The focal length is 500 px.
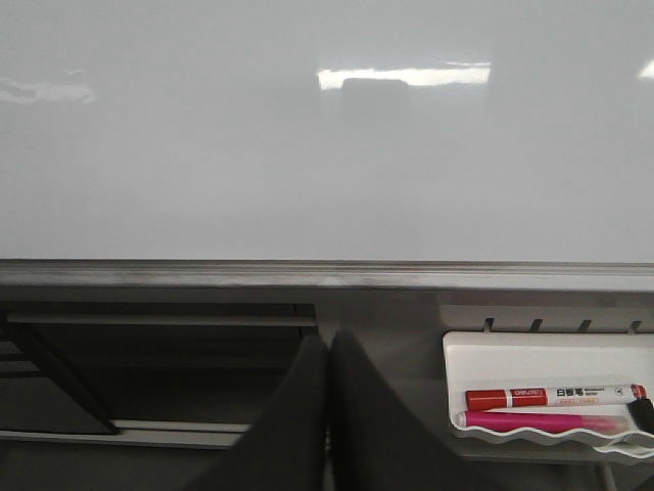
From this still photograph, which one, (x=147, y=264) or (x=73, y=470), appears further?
(x=73, y=470)

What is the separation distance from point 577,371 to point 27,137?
45.2cm

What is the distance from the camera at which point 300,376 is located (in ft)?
0.299

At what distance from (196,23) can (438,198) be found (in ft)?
0.584

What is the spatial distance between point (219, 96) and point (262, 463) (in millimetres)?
272

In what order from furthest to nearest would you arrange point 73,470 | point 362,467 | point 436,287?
point 73,470 → point 436,287 → point 362,467

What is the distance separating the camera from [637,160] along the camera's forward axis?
29.4cm

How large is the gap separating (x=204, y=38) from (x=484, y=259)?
0.218 meters

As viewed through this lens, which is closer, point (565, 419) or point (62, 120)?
point (62, 120)

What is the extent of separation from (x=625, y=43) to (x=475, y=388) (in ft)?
0.920

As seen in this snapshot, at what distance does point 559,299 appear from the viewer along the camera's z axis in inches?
13.06

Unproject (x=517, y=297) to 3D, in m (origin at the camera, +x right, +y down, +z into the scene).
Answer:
(0.124, 0.041, 0.333)

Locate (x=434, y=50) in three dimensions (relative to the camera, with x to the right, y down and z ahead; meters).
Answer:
(0.059, -0.104, 0.285)

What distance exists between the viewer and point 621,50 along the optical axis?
0.275 m

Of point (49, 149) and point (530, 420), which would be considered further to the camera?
point (530, 420)

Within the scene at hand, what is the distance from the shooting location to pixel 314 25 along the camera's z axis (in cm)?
28.7

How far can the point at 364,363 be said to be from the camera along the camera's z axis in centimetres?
9.7

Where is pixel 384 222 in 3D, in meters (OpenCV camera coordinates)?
(0.034, -0.008, 0.320)

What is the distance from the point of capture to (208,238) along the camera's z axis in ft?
1.101

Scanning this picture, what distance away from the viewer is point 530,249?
1.040 ft

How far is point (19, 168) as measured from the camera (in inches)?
13.19

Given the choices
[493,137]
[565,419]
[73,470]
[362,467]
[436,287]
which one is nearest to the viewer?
[362,467]

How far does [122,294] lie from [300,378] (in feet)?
0.995
